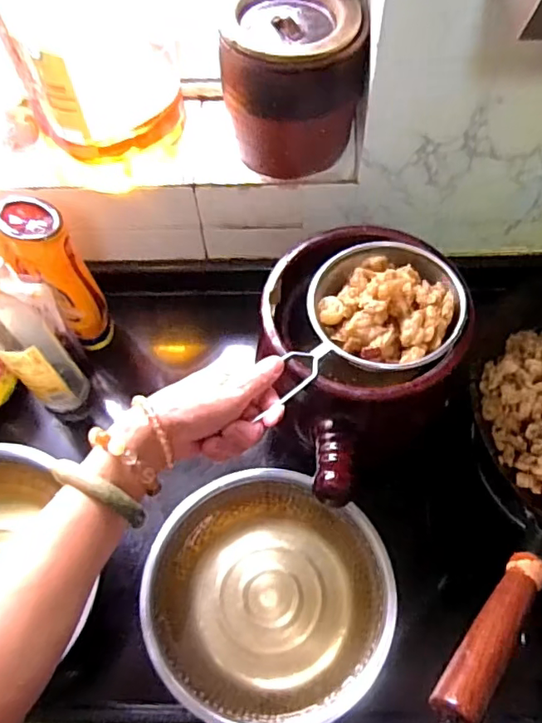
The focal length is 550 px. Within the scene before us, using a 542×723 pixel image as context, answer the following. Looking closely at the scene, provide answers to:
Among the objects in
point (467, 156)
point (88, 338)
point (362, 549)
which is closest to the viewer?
point (362, 549)

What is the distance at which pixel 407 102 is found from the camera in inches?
21.94

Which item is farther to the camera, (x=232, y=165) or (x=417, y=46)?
(x=232, y=165)

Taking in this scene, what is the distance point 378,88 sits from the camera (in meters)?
0.544

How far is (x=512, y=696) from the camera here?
526 millimetres

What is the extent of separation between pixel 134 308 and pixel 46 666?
542 mm

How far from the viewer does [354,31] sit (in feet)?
1.796

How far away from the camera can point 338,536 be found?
0.582 m

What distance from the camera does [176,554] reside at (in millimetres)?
551

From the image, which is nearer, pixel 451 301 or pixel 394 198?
pixel 451 301

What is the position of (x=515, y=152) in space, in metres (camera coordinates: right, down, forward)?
(0.263, -0.222, 0.614)

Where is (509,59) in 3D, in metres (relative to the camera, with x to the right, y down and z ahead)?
(0.216, -0.272, 0.525)

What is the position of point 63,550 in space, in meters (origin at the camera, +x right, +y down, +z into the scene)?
(-0.134, 0.123, 0.344)

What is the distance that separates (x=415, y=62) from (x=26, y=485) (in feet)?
1.893

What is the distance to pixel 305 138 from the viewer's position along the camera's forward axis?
2.060 ft

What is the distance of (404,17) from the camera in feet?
1.600

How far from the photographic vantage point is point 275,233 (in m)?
0.714

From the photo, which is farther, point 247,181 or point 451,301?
point 247,181

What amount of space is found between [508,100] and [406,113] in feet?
0.320

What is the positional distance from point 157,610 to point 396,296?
377mm

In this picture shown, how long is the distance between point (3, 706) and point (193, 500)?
0.912 feet

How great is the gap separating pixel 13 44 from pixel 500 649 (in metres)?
0.642

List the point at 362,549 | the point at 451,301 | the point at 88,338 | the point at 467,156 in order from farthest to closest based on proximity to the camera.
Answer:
the point at 88,338
the point at 467,156
the point at 362,549
the point at 451,301
